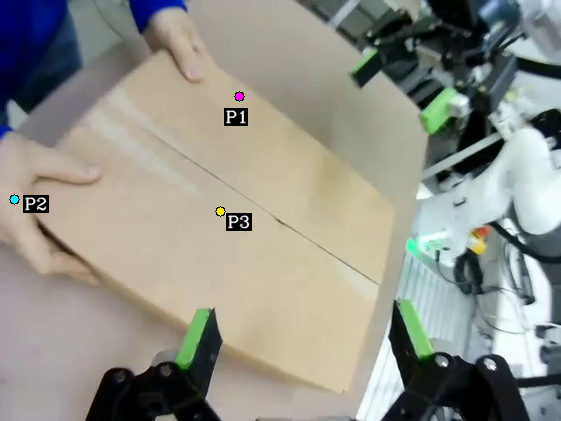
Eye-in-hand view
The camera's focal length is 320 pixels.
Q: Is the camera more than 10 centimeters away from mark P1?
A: Yes.
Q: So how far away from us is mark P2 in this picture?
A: Roughly 17.9 centimeters.
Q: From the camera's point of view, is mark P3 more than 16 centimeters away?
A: Yes.
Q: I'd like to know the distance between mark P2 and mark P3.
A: Straight line: 17.8 centimeters.
